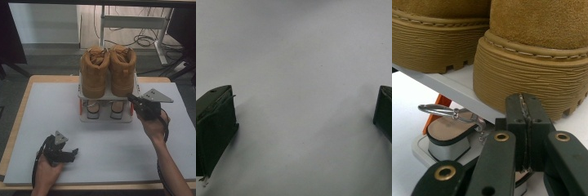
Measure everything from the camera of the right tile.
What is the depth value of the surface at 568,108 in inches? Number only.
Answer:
4.1
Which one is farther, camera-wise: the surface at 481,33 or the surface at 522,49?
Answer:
surface at 481,33
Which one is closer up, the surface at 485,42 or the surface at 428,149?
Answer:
surface at 485,42
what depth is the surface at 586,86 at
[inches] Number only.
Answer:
4.4
